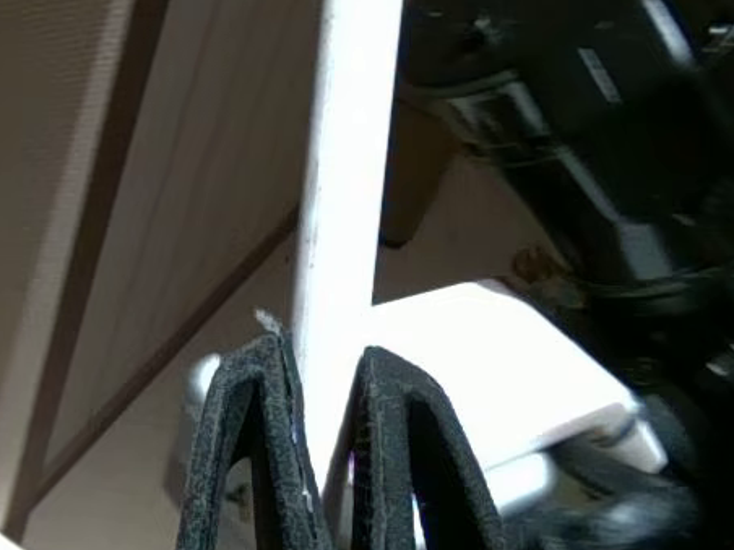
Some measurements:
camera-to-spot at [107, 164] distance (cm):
27.6
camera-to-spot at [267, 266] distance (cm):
173.7
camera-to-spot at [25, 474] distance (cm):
34.0
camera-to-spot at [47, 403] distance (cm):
32.6
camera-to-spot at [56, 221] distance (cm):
27.9
